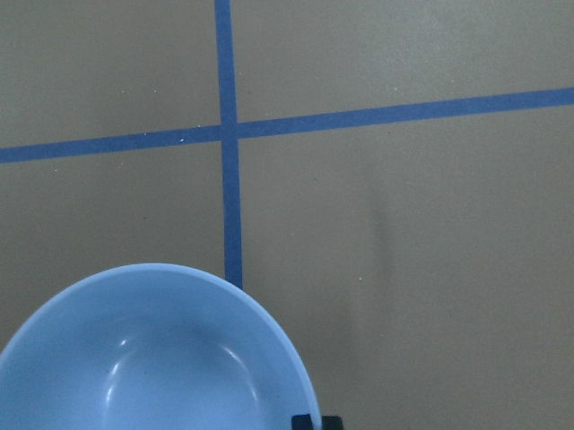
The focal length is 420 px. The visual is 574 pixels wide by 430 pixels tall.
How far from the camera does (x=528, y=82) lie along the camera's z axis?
23.2 cm

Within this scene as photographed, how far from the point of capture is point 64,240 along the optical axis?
0.802ft

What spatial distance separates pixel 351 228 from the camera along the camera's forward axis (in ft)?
0.746

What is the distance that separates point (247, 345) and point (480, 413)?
4.69 inches

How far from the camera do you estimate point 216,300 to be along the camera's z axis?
0.189 meters

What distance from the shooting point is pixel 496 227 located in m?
0.219

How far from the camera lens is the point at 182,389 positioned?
0.660ft

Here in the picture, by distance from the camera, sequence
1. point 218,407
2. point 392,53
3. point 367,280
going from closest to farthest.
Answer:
1. point 218,407
2. point 367,280
3. point 392,53

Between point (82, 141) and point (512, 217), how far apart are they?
0.824ft

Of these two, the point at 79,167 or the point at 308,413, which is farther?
the point at 79,167

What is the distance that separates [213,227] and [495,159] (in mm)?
160

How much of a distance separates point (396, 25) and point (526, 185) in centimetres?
11.8

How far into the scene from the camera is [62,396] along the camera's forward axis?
0.185 metres

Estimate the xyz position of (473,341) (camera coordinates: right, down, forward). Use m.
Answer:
(0.094, 0.063, 0.210)

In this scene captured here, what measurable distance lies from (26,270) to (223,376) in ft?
0.449

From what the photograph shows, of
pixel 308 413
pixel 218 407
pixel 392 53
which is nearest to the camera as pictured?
pixel 308 413

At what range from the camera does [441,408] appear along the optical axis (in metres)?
0.206

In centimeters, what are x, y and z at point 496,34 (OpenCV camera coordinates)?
(12.1, -10.5, 23.9)

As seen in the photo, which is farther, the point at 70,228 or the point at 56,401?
the point at 70,228

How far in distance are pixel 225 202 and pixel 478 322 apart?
0.148 metres

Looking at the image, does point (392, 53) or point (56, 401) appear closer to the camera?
point (56, 401)

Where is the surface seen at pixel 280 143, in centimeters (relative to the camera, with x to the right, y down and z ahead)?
(-0.4, -4.2, 24.1)

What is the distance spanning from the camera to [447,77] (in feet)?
0.779
